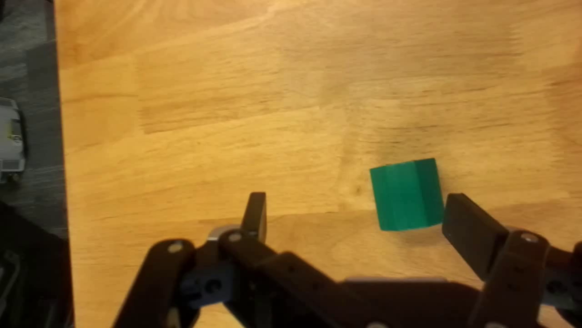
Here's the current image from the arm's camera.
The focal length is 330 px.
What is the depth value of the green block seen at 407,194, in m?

The green block seen at 407,194 sits about 0.185 m away.

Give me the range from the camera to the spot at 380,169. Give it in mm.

Roughly 193 mm from the viewpoint.

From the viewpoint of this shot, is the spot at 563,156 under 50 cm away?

Yes

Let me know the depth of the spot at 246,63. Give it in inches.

The camera is 10.2 in from the spot at 246,63.

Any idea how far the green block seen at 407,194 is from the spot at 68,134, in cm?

Approximately 31.3 cm.

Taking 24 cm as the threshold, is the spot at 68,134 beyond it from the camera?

Yes

